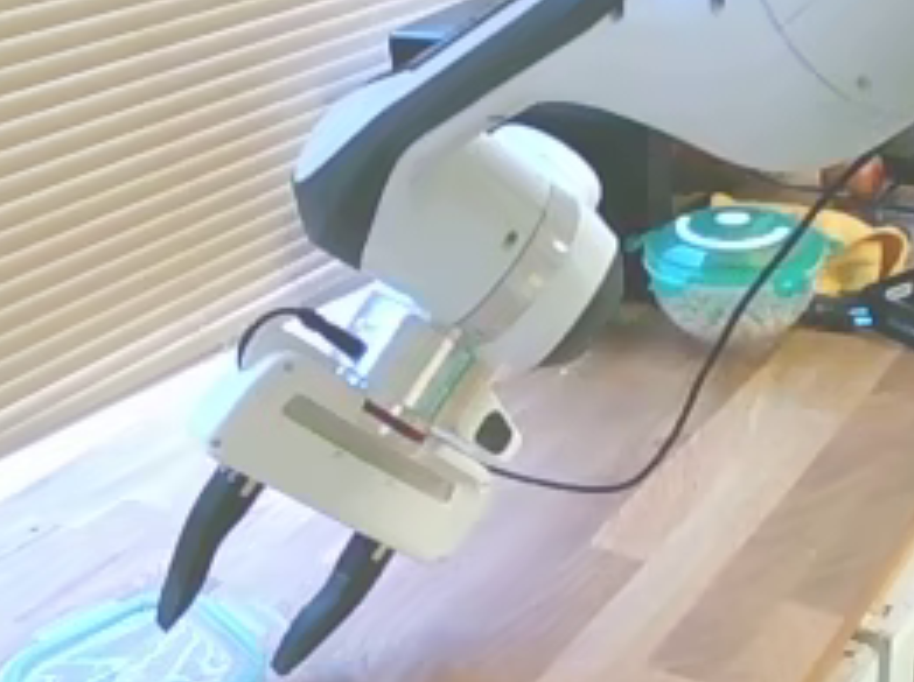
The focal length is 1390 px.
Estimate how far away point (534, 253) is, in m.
0.696
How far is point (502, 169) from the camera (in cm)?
70.0
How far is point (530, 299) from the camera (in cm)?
70.0
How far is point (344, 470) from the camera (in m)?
0.800
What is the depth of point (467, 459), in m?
0.841
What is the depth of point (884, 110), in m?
0.538
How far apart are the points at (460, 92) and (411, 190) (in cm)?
6.9
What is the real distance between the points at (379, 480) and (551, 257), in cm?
20.0
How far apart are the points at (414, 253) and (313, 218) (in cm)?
5.2
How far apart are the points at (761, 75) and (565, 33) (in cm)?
8.8
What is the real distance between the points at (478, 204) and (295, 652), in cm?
31.8
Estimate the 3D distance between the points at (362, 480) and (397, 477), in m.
0.024
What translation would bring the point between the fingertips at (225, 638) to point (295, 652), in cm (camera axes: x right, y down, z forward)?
3.7, 1.2, 2.0
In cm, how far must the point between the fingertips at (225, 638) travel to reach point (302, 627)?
4.8
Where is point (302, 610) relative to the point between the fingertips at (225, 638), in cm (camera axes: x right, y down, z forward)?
3.8, -1.1, 3.3
